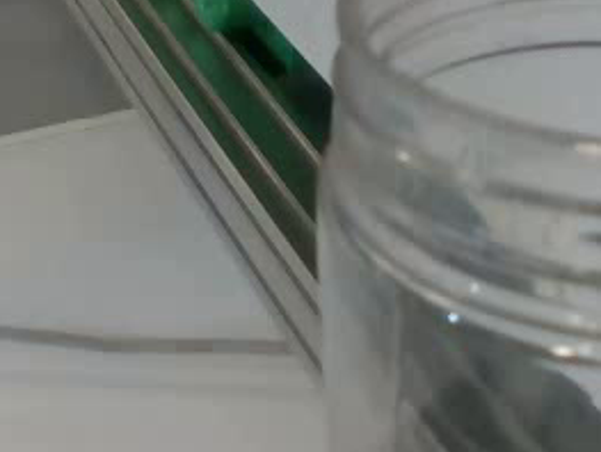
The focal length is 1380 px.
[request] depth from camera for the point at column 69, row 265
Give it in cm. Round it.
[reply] ~80 cm
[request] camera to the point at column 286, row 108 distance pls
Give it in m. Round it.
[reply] ~0.80 m
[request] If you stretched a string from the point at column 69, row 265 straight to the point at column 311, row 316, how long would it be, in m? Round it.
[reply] ~0.19 m
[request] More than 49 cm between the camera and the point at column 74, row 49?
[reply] yes
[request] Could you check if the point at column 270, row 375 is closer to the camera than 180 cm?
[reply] yes
